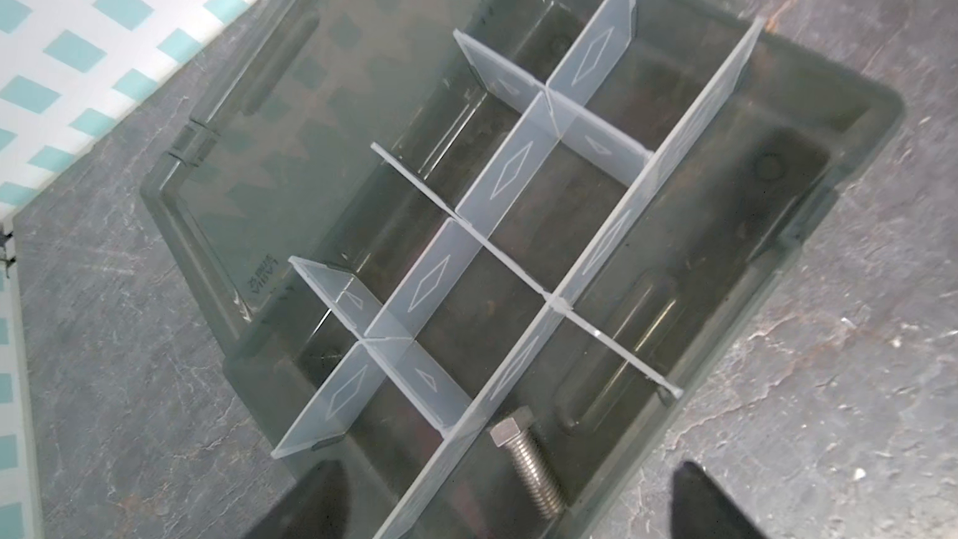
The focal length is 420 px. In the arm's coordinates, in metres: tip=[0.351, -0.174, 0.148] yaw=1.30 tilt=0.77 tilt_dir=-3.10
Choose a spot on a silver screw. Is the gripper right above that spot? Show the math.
Silver screw: pixel (511, 435)
Where the gripper would land: (573, 419)
Offset right in the picture ≈ -0.028 m
Offset up in the picture ≈ -0.006 m
Picture right, in the arm's axes = (cos(yaw), sin(yaw)) = (cos(1.30), sin(1.30)) = (0.267, 0.964)
Picture up, in the arm's axes = (-sin(yaw), cos(yaw)) = (-0.964, 0.267)
Move = offset right × picture right + offset up × picture up = -0.028 × (0.267, 0.964) + (-0.006) × (-0.964, 0.267) = (-0.002, -0.029) m
Target = tip + move = (0.351, -0.174) + (-0.002, -0.029) = (0.349, -0.203) m
Distance to move = √((-0.002)² + (-0.029)²) = 0.029 m
Lined up (within 0.02 m)? 0.029 ≥ 0.02, so no
